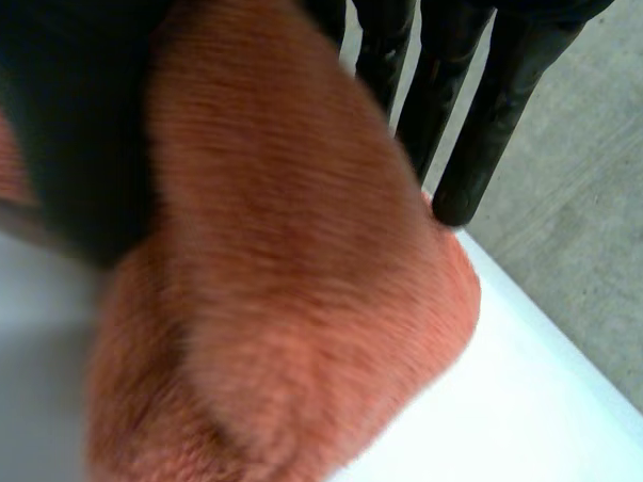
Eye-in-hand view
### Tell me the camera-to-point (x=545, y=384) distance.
31.6 cm

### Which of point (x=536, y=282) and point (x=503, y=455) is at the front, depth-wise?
point (x=503, y=455)

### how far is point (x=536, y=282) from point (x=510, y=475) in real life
44.7 cm

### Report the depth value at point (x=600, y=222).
54.0 cm

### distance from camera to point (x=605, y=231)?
53.6 cm

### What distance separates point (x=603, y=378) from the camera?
50.5 cm

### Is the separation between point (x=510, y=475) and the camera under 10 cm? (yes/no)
no

